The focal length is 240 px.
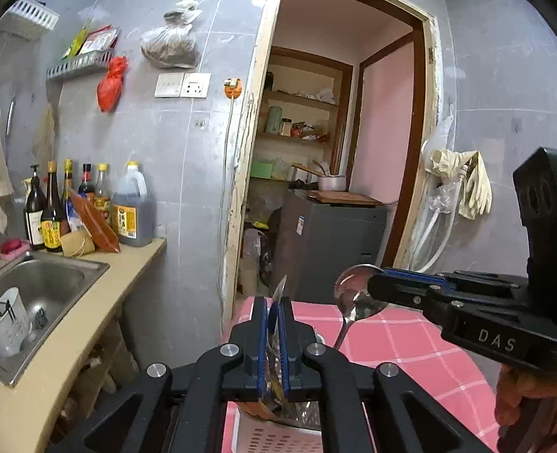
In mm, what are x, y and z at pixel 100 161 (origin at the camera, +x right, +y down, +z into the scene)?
(-582, -229, 597)

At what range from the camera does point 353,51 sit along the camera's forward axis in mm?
1645

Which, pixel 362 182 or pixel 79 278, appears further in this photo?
pixel 362 182

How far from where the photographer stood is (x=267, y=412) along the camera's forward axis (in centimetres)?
9.4

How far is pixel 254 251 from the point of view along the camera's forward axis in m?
1.683

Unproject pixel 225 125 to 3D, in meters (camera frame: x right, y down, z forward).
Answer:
(-0.154, -0.303, 0.651)

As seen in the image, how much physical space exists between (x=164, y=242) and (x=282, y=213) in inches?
37.97

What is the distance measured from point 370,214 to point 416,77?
0.766 m

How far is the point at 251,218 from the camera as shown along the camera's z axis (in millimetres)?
2009

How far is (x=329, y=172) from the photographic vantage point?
1921 mm

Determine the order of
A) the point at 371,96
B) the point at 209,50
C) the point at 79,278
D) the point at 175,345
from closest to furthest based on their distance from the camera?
1. the point at 79,278
2. the point at 209,50
3. the point at 175,345
4. the point at 371,96

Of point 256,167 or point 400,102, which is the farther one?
point 256,167

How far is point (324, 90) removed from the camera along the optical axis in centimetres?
179.7

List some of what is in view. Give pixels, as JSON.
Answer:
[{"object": "dull steel sink", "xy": [46, 279]}, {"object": "white plastic basket", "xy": [276, 448]}]

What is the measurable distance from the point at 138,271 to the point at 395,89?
5.352ft

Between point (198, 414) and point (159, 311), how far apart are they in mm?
891

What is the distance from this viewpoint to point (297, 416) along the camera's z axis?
3.93 inches

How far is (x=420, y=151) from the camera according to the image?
0.781 m
